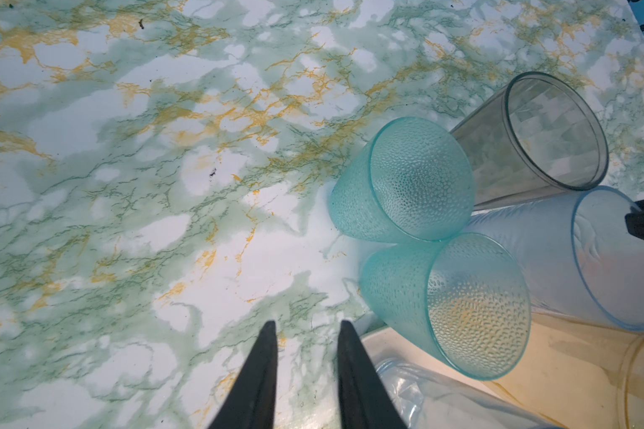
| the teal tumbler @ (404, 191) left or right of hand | right |
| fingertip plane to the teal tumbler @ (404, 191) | 0.092 meters |
